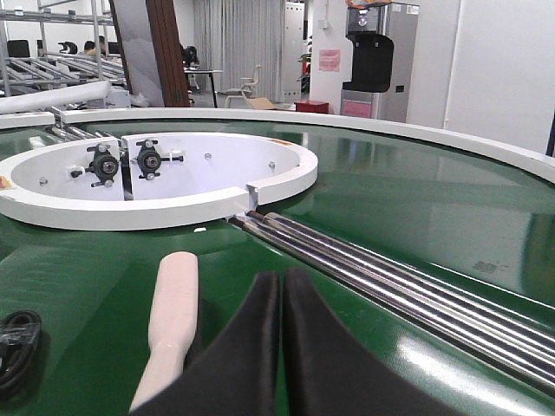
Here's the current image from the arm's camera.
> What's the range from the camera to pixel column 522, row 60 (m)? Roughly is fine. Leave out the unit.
2.94
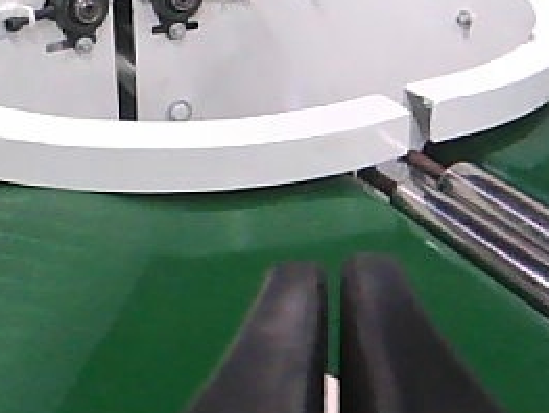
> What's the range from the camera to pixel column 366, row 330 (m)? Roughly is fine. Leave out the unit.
0.10
